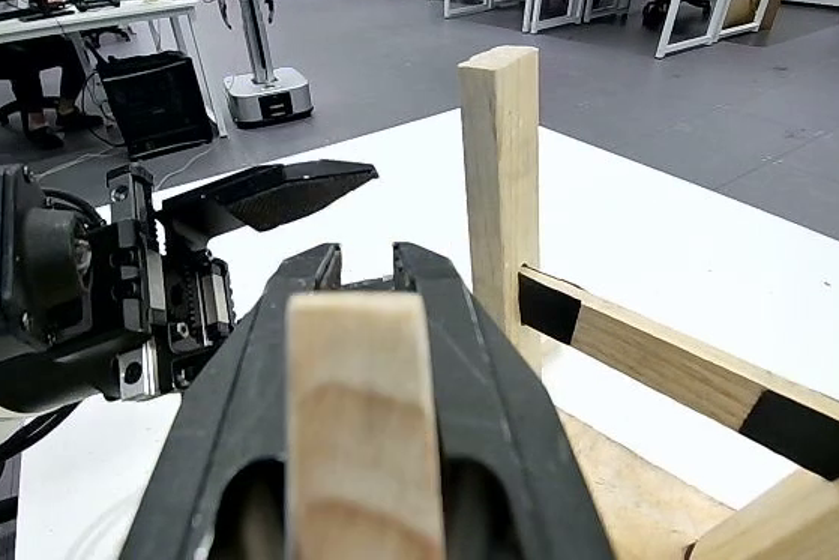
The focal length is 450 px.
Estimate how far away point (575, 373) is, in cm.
33.3
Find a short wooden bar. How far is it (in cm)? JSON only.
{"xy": [354, 442], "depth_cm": 5.7}
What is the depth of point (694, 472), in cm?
27.0
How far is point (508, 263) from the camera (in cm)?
20.2
